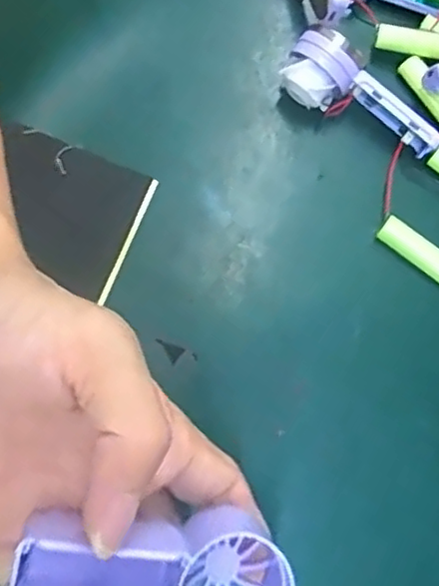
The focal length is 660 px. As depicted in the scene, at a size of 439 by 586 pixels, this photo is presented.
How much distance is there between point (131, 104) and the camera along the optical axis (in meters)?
0.357

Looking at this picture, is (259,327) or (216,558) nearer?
(216,558)

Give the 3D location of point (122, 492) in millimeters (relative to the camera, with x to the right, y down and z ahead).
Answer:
(-28, 55, 208)

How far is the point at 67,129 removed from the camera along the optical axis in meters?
0.348

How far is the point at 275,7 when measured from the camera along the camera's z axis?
379 millimetres

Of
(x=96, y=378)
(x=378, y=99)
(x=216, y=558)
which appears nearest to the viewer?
(x=96, y=378)

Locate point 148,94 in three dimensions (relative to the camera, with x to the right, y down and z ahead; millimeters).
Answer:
(-41, -112, 359)

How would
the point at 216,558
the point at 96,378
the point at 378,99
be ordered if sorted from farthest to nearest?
the point at 378,99
the point at 216,558
the point at 96,378

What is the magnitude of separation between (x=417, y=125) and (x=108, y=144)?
16.8cm

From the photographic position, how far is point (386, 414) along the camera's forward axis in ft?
1.137

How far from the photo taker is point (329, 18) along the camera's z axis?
1.116ft

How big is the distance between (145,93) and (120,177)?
0.171 ft

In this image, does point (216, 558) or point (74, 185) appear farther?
point (74, 185)

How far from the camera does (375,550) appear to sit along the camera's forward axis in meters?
0.336

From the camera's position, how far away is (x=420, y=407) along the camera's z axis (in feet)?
1.141

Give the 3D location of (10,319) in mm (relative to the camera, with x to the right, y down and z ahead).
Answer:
(-64, 7, 209)

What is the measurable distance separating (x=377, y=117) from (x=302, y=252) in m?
0.090

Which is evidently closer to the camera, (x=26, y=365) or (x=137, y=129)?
(x=26, y=365)

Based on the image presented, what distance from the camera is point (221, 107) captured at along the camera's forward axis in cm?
36.3

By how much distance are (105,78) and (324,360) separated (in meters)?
0.194

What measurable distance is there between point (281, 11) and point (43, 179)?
17.7cm

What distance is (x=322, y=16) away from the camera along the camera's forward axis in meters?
0.345

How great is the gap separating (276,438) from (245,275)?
80 mm
